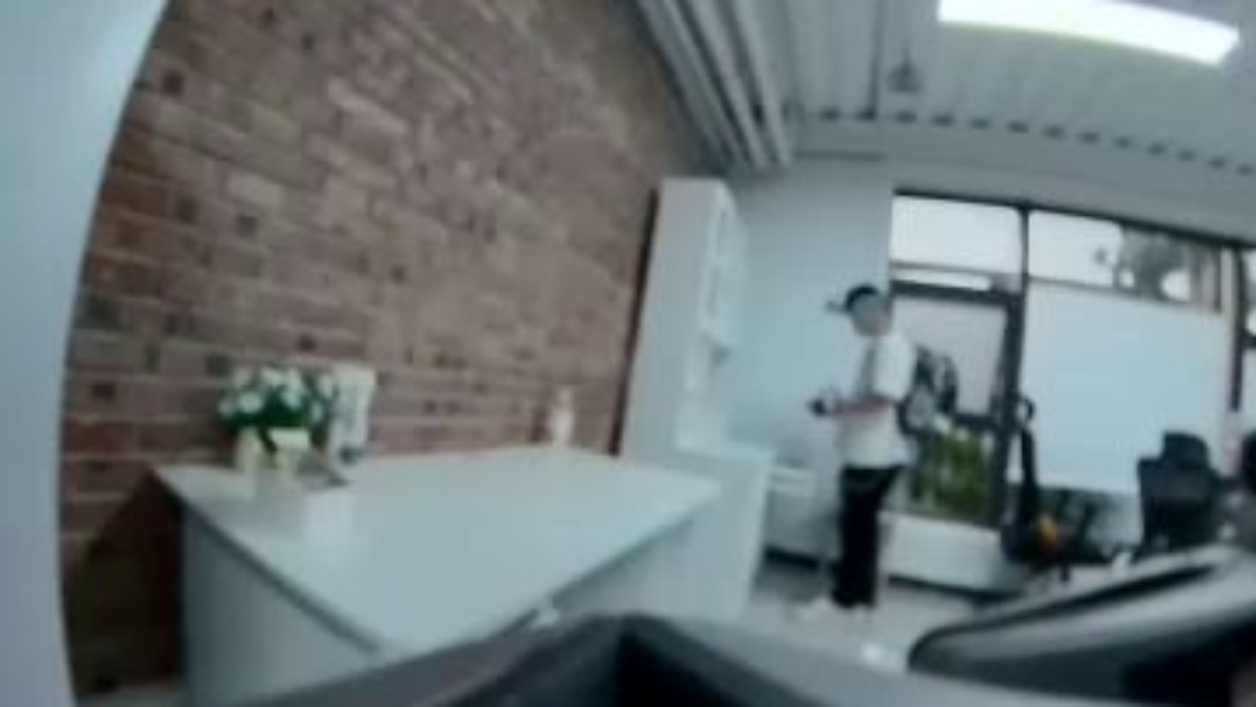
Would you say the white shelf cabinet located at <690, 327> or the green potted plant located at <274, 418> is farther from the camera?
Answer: Of the white shelf cabinet located at <690, 327> and the green potted plant located at <274, 418>, the one sitting further away is the white shelf cabinet.
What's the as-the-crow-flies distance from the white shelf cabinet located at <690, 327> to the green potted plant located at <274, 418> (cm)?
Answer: The distance from the white shelf cabinet located at <690, 327> to the green potted plant located at <274, 418> is 163.3 cm.
